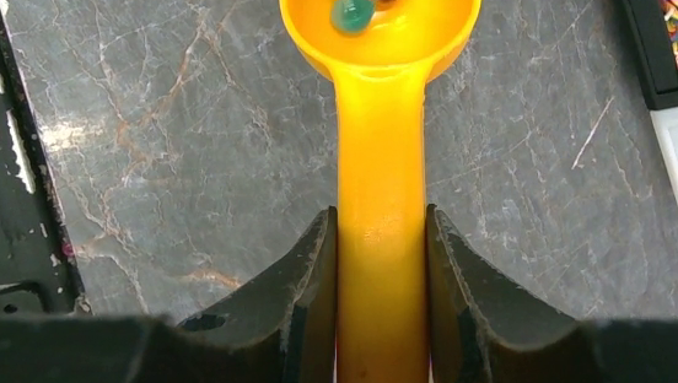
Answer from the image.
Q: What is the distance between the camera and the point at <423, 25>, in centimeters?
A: approximately 15.7 centimeters
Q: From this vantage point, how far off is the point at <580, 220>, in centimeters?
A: approximately 44.7 centimeters
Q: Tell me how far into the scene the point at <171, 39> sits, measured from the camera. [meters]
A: approximately 0.310 meters
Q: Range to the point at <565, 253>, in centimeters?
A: approximately 45.2 centimeters
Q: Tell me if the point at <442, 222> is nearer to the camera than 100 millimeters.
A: no
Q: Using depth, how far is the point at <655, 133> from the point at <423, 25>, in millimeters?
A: approximately 386 millimeters
